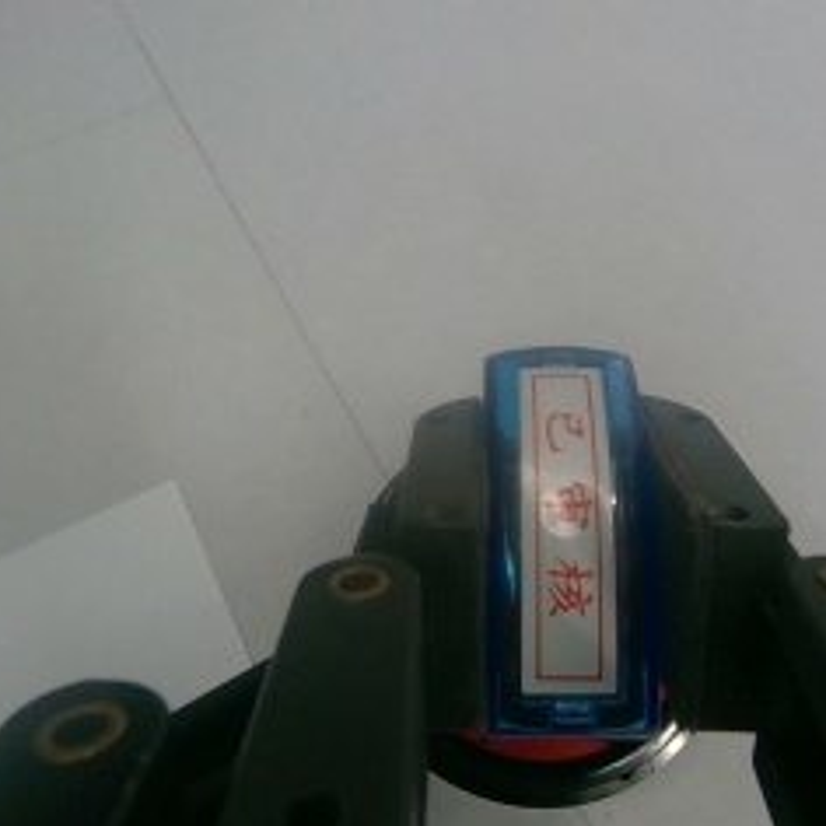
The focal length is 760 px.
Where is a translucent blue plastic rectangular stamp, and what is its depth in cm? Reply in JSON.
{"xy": [575, 680], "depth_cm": 8.5}
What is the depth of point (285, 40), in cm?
19.9
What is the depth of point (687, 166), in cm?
19.4
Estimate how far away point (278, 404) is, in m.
0.16
